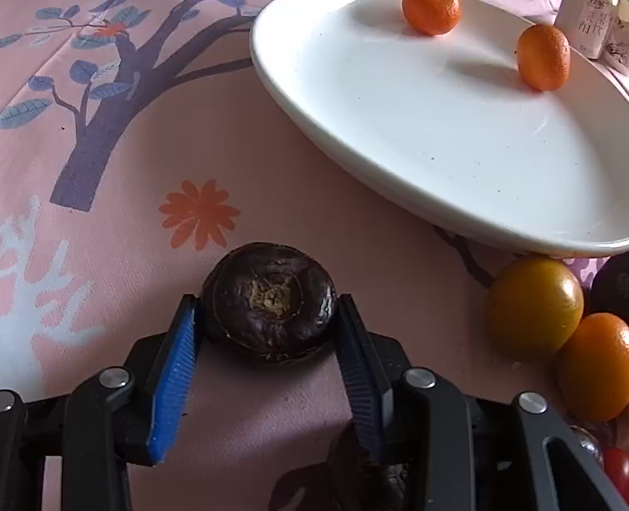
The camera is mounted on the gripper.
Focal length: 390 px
* **extra camera distance the spot at pixel (502, 18) compared to the spot at pixel (496, 207):** 8.7 centimetres.
* **nearer to lens (the spot at pixel (367, 325) / the spot at pixel (348, 501)):** The spot at pixel (348, 501).
* **proximity winner the spot at pixel (175, 478) vs the spot at pixel (1, 236):** The spot at pixel (175, 478).
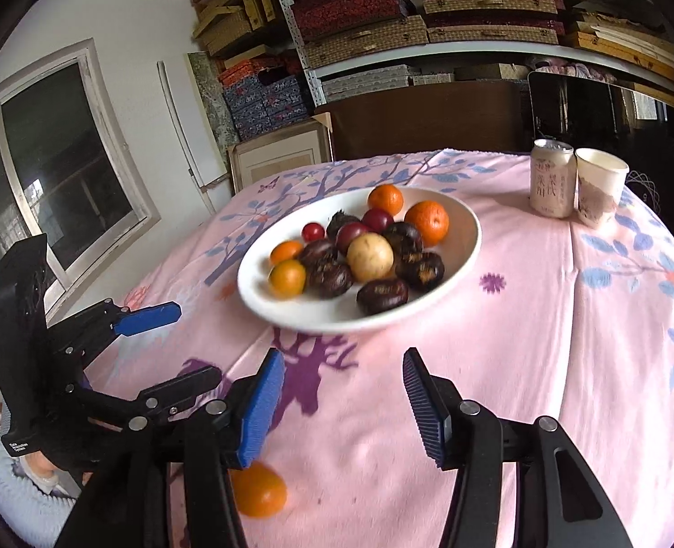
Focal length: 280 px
* **extra camera distance the spot at pixel (283, 64) compared to the spot at pixel (466, 91):** 48.2 centimetres.
* **nearer to lens (the spot at pixel (225, 370) / the spot at pixel (304, 516)):** The spot at pixel (304, 516).
* **proximity winner the spot at pixel (157, 391) vs the spot at pixel (372, 373):** The spot at pixel (157, 391).
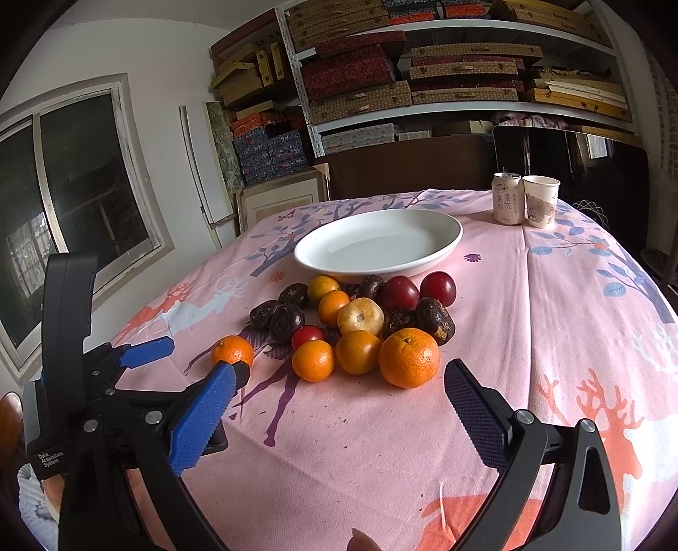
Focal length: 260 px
* **extra camera distance the spot at pixel (374, 266) compared to the spot at pixel (312, 468):** 21.4 centimetres.
* **nearer to lens (the spot at pixel (123, 262) / the spot at pixel (347, 502)):** The spot at pixel (347, 502).
* **proximity winner the spot at pixel (167, 352) vs the spot at pixel (194, 437):** The spot at pixel (194, 437).
